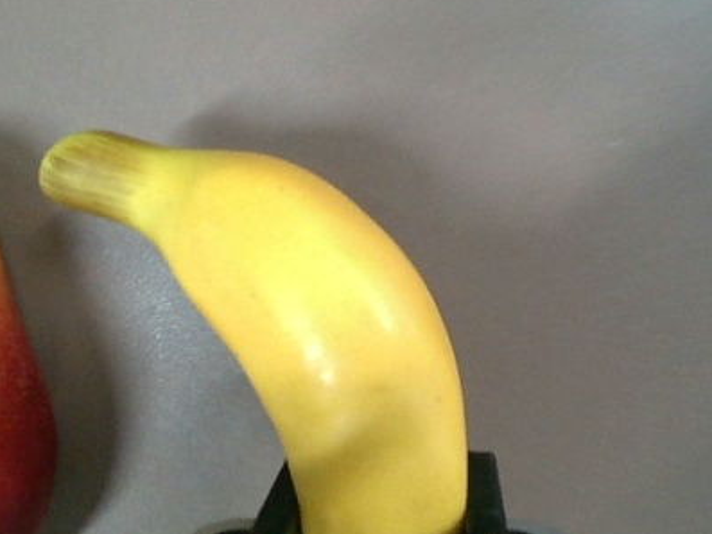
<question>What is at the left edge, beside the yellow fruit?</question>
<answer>A smooth red object, partly in view.</answer>
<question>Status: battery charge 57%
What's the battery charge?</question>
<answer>The battery charge is 57%.</answer>
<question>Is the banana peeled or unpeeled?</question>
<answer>The banana looks whole and unpeeled.</answer>
<question>closer one? the spot at (404,47) / the spot at (336,368)
Tell me briefly.</question>
<answer>Should be the spot at (336,368).</answer>
<question>What's the distance between the spot at (316,196) and the banana at (339,355)? (in centimetres) Tell me briefly.</question>
<answer>Just about 3.1cm.</answer>
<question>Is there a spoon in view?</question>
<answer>No, there isn't.</answer>
